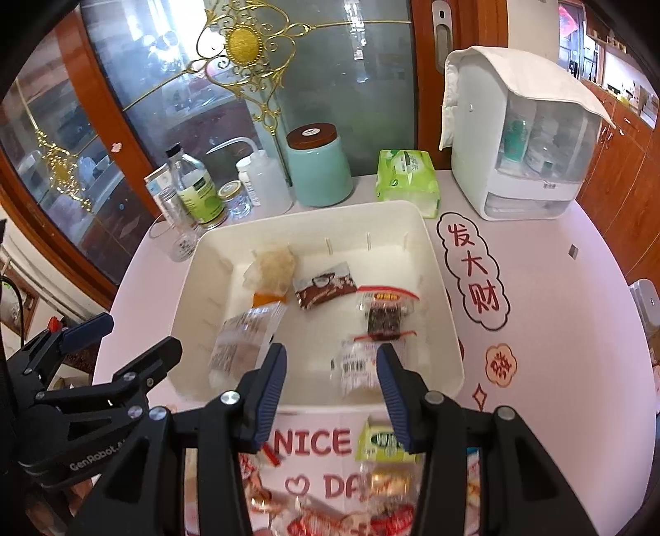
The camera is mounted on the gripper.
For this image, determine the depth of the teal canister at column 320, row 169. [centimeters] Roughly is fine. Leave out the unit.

38

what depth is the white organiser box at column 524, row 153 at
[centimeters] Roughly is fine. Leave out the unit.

28

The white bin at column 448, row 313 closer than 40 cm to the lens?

Yes

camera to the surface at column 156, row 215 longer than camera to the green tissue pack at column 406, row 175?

Yes

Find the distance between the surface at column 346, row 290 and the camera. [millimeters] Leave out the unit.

340

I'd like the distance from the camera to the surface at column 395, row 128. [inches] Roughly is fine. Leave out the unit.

17

